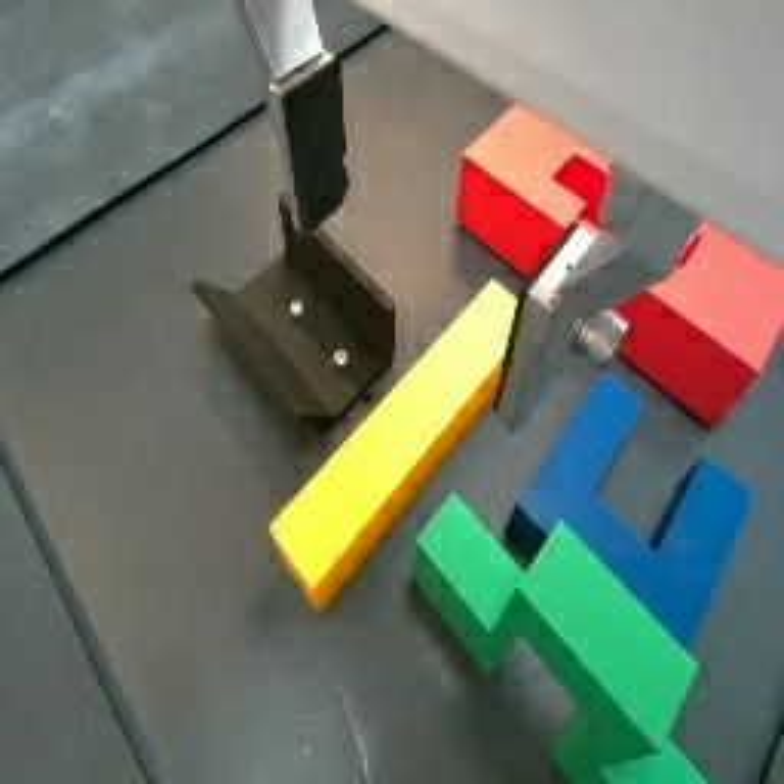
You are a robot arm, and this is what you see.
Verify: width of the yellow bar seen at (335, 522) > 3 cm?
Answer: yes
